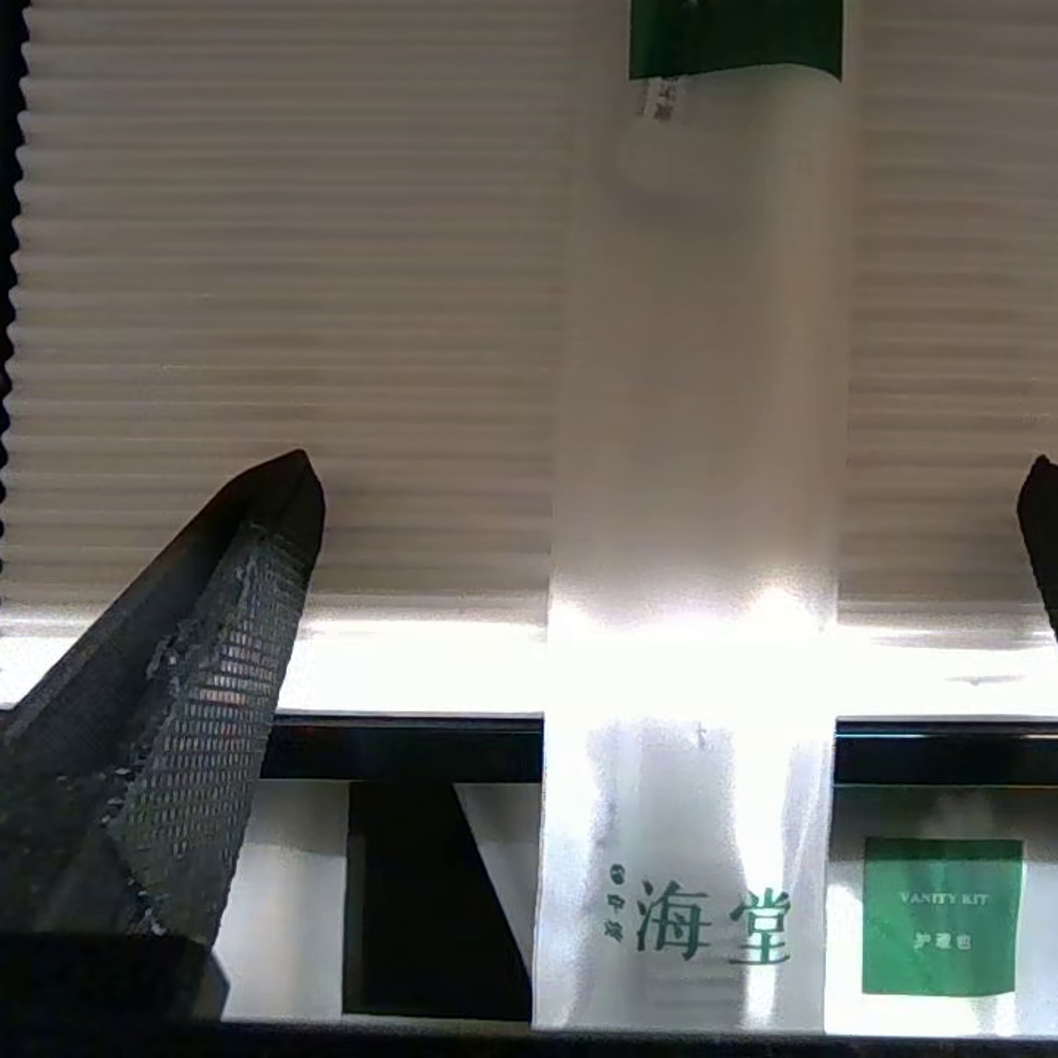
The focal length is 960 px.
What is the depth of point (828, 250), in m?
0.126
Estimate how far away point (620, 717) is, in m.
0.117
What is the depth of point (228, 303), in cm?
12.9
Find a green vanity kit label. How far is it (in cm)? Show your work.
Pixel: (941, 916)
Edge pixels: (940, 997), (943, 840)
Size in the image = √((943 - 940)² + (997 - 840)²) = 157 px
Physical size ≈ 2.8 cm
Depth = focal length · physical size / size in the image = 960 · 2.8 / 157 = 17.1 cm
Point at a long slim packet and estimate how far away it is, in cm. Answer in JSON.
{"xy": [694, 588], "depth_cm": 11.8}
